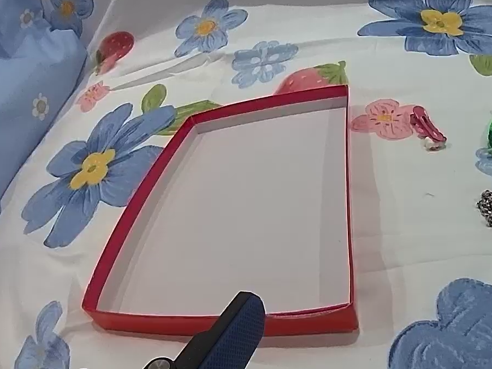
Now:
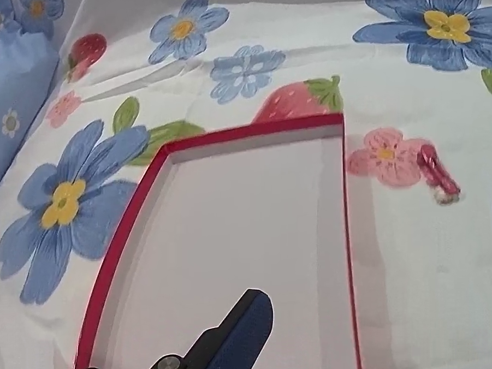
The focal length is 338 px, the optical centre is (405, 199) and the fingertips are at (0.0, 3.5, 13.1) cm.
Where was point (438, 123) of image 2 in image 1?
[430, 94]
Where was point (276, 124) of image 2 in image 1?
[289, 96]
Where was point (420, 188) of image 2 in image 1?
[412, 139]
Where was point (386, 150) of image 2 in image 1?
[384, 115]
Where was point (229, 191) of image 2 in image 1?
[247, 149]
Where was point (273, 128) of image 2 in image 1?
[286, 99]
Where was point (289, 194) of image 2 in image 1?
[300, 147]
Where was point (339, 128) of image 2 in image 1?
[344, 99]
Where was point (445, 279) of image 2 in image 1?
[431, 202]
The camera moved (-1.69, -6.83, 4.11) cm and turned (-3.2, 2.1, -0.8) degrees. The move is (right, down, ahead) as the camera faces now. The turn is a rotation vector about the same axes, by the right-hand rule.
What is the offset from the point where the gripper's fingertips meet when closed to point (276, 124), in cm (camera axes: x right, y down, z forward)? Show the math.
In image 1: (289, 96)
Lens distortion: too large to triangulate
Depth by eye ~ 32.1 cm
Right of the camera ~ -13.2 cm
Down from the camera ~ -7.7 cm
Offset = (right, down, depth) - fingertips = (-13.2, -7.7, 32.1) - (0.0, 3.5, 13.1) = (-13.2, -11.2, 19.0) cm
If I closed now, would that point be between the fingertips? no
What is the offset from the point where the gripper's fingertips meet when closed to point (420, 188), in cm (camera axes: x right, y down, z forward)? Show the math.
In image 1: (412, 139)
Lens distortion: small
Without the rotation = (412, 139) rotated by (3.2, -2.1, 0.8) degrees = (401, 119)
Disparity in y = 119 - 188 = -69 px
Pixels from centre = 119 - 199 = -80 px
Depth = (focal length * move down - pixels from centre * move ahead) / disparity = (338 * (-6.83) - (-80) * 4.11) / (-69) = (-2308.54 - (-328.8)) / (-69) = -1979.74 / (-69) = 28.7 cm
Right of the camera = (x - centre x) * depth / focal length = (420 - 405) * 28.7 / 338 = 1.3 cm
Down from the camera = (y - centre y) * depth / focal length = (188 - 199) * 28.7 / 338 = -0.9 cm
Offset = (right, down, depth) - fingertips = (1.3, -0.9, 28.7) - (0.0, 3.5, 13.1) = (1.3, -4.4, 15.6) cm
If I closed now, would that point be between the fingertips? no
